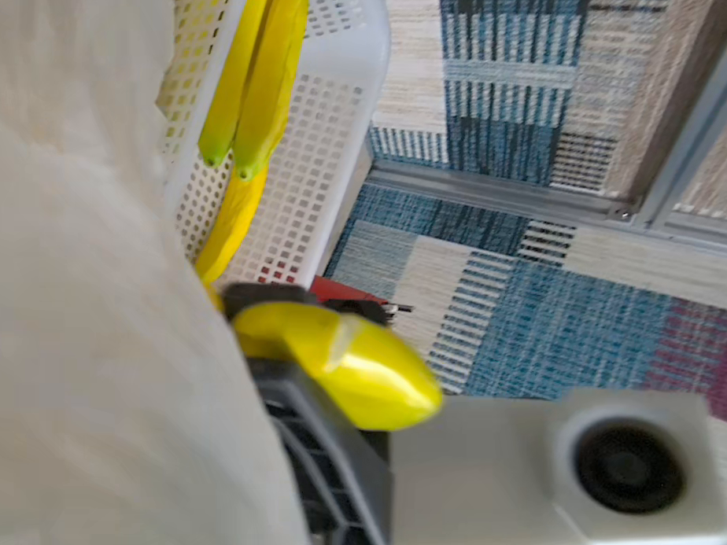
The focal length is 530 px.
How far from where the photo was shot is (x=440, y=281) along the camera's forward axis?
3.138ft

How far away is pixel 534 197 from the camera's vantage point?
0.955m

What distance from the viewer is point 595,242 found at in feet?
3.055

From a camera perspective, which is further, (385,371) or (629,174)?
(629,174)

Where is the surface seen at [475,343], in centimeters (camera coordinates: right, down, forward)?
(15.9, 10.7, 90.6)

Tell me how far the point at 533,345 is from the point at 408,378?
803 mm

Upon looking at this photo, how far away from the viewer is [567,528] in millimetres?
155

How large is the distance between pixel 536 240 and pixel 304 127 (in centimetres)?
46.8

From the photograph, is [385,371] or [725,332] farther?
[725,332]

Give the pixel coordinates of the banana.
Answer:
(351, 367)

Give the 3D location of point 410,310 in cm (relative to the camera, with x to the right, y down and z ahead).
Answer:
(6.7, 6.1, 94.1)

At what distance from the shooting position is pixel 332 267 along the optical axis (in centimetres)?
100.7

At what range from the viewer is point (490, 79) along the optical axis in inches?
30.88

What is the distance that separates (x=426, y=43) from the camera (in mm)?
759

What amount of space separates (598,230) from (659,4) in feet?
1.159

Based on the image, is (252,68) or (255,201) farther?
(255,201)

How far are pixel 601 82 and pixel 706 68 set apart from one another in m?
0.096

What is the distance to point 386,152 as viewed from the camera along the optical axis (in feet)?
3.285
